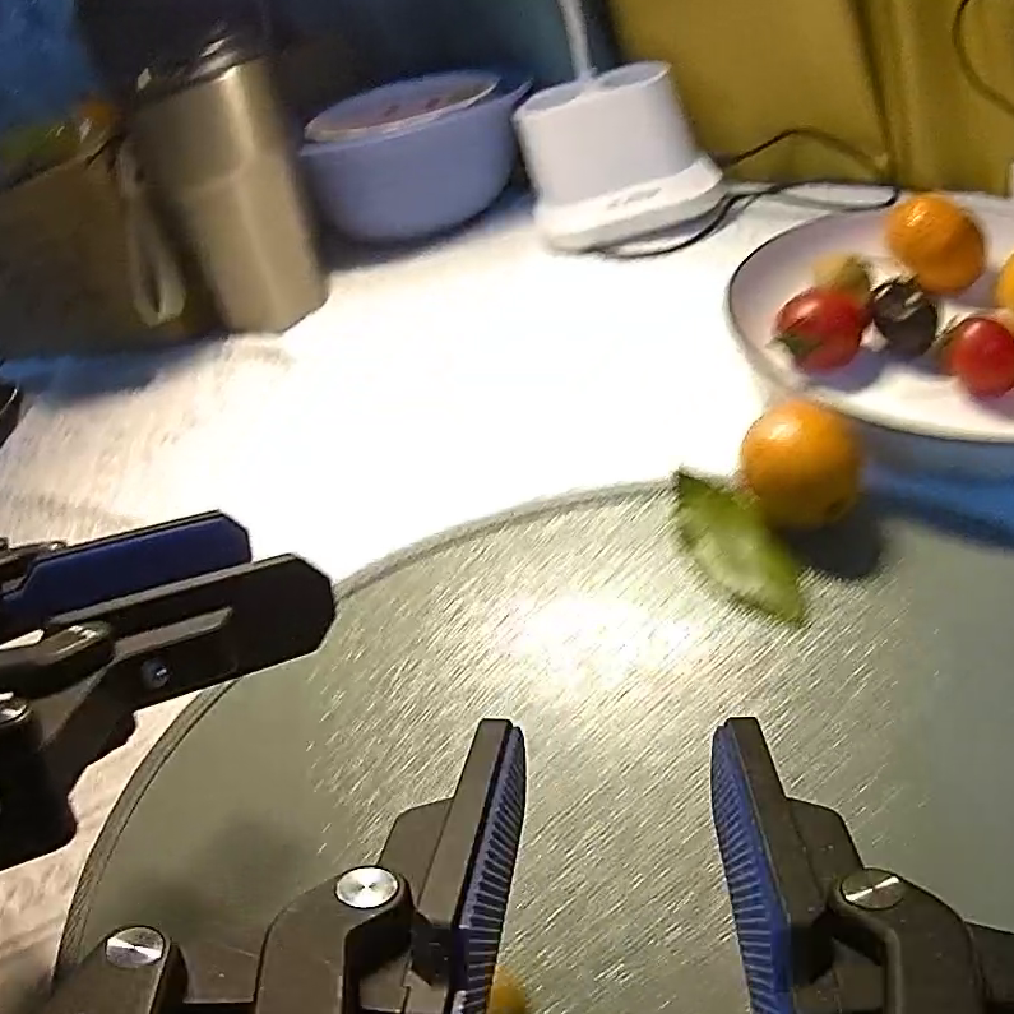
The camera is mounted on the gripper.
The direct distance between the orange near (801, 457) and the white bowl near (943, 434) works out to 4 cm.
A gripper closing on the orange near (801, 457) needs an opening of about 3 cm.
